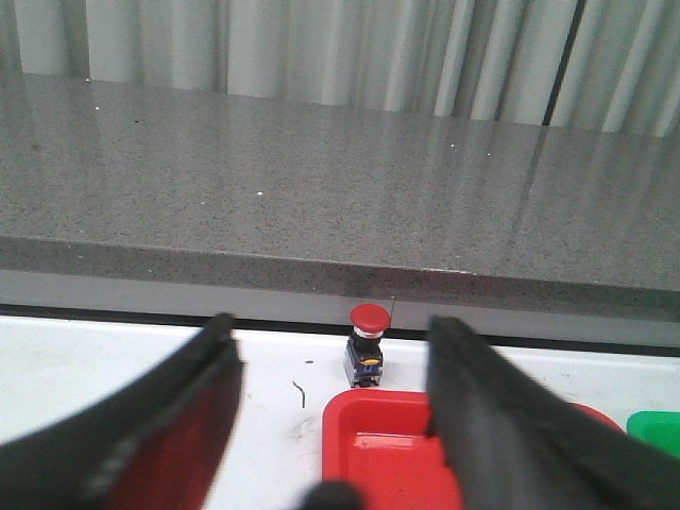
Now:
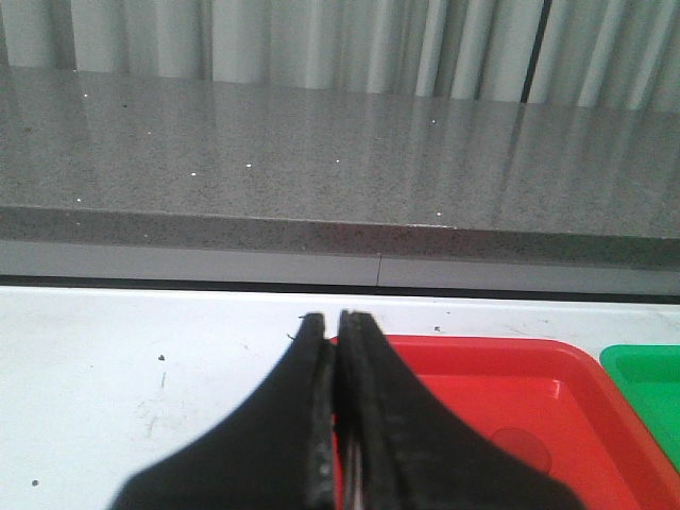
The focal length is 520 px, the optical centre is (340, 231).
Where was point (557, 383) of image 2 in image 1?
hidden
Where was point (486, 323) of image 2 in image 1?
hidden
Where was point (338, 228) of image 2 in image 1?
[351, 270]
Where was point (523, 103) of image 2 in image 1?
[545, 126]
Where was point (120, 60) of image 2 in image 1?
[134, 69]
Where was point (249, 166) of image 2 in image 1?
[260, 194]
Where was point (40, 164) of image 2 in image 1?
[46, 187]
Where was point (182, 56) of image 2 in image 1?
[197, 68]
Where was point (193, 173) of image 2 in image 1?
[202, 202]
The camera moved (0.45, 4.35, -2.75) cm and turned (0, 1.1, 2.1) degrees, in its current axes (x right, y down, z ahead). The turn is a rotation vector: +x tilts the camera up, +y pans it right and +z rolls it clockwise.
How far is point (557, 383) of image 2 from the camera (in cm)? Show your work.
Same point in image 1: hidden, so can't triangulate
Depth ≈ 49.7 cm
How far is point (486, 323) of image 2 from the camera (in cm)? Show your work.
Same point in image 1: hidden, so can't triangulate
Depth ≈ 58.1 cm
